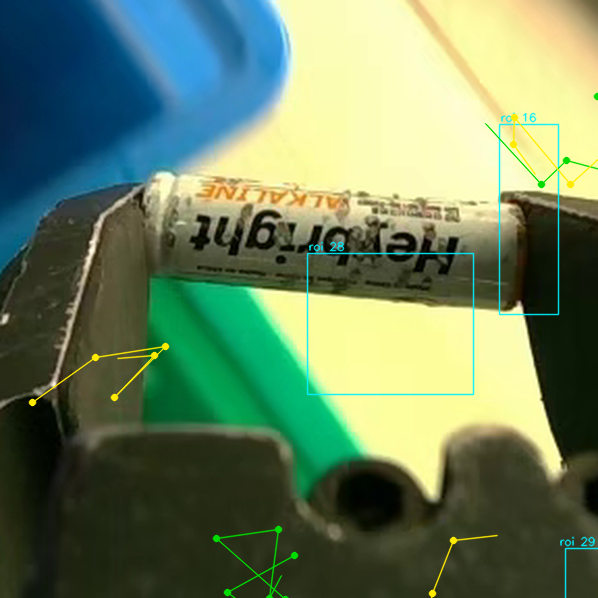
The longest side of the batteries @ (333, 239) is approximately 4.7 centimeters.
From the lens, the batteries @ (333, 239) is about 10.2 centimeters away.
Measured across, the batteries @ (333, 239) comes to 1.3 centimeters.
